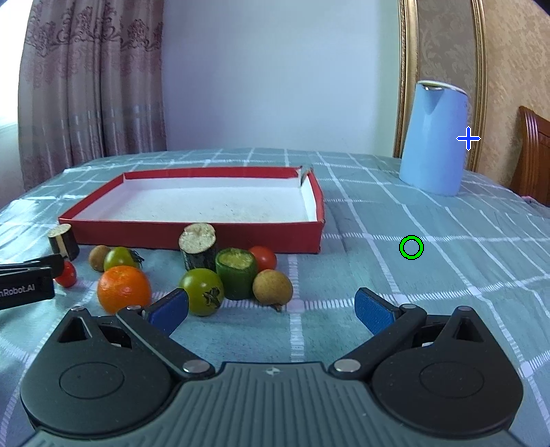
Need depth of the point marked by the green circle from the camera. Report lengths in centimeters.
Approximately 26.4 cm.
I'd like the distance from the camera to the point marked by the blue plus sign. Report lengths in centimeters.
Approximately 79.9 cm.
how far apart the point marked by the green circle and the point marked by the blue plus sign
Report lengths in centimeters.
Approximately 94.4 cm.
